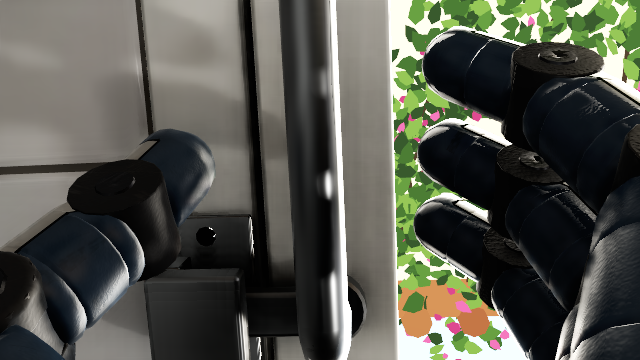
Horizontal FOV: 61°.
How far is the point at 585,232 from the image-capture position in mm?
95

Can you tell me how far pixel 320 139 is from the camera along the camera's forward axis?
0.431 ft

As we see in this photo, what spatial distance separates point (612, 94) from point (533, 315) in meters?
0.049

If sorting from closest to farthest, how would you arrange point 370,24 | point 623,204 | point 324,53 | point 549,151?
1. point 623,204
2. point 549,151
3. point 324,53
4. point 370,24

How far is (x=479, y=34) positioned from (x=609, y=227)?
58 mm

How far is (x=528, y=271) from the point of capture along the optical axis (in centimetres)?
11.9

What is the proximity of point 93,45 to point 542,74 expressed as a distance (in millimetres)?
148

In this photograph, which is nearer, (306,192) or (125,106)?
(306,192)

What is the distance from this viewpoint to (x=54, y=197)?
0.193 meters

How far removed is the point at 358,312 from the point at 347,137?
0.058 meters

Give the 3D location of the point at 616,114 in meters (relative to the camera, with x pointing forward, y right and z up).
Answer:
(0.081, 0.045, 0.010)

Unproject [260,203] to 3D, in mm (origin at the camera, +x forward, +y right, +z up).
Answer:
(196, -22, -9)

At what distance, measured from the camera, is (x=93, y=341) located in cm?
20.2

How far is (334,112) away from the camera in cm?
13.3

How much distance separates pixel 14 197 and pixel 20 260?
0.118 m

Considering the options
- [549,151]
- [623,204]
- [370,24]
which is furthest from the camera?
[370,24]

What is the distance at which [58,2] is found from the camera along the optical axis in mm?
181

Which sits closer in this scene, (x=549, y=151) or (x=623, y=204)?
(x=623, y=204)

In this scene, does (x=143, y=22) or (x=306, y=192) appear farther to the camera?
(x=143, y=22)

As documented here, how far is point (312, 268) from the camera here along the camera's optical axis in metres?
0.137

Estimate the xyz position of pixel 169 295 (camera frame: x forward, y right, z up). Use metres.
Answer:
(0.169, -0.047, -0.036)

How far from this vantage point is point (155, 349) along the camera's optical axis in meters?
0.172
